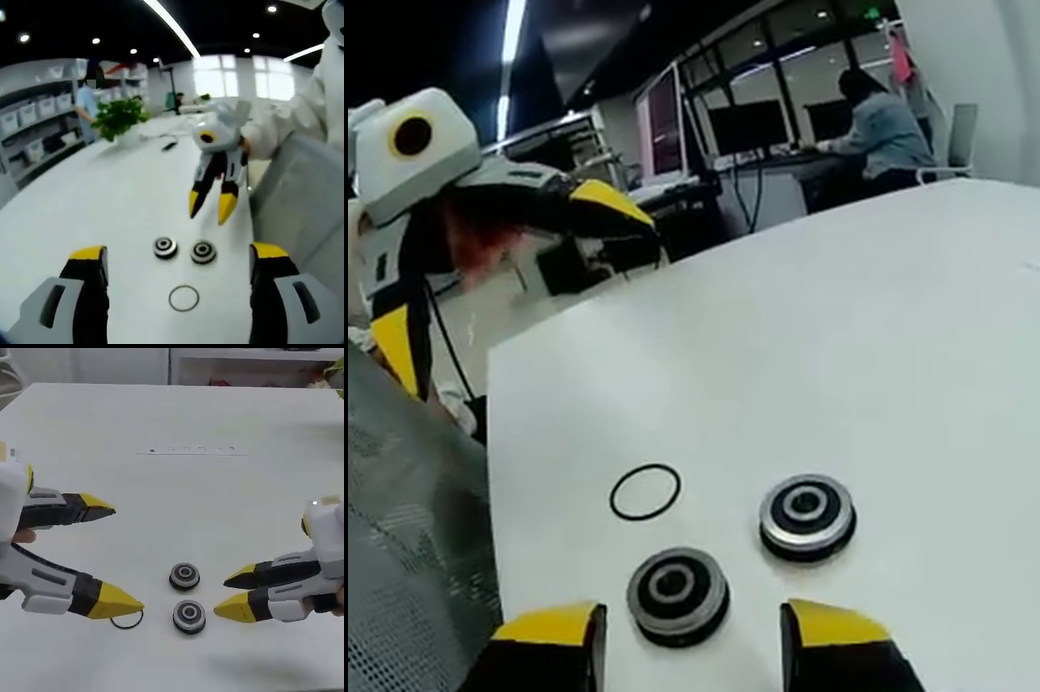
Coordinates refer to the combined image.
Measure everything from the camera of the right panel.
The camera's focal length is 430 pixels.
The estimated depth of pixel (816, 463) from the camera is 21.6 centimetres.
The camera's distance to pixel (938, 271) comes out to 40.4 centimetres.
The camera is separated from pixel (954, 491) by 17.0 centimetres.
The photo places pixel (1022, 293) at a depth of 32.1 centimetres.
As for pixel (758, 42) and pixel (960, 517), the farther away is pixel (758, 42).
